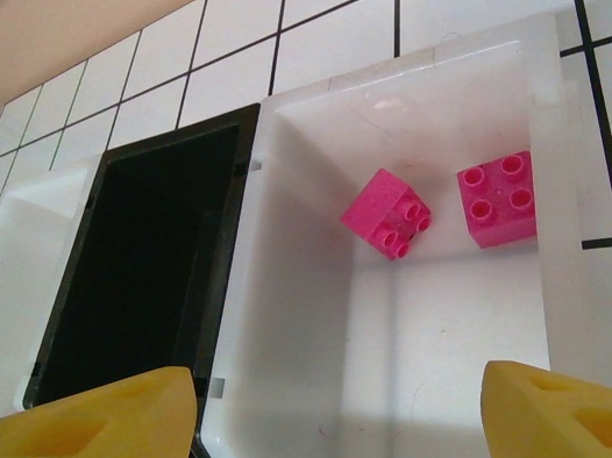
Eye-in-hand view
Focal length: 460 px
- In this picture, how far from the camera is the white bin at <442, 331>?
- Around 201 mm.
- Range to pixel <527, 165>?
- Roughly 183 mm from the viewpoint.
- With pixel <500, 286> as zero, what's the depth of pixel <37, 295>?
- Pixel <37, 295> sits 147 mm further back.
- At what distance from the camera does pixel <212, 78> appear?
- Its depth is about 386 mm.
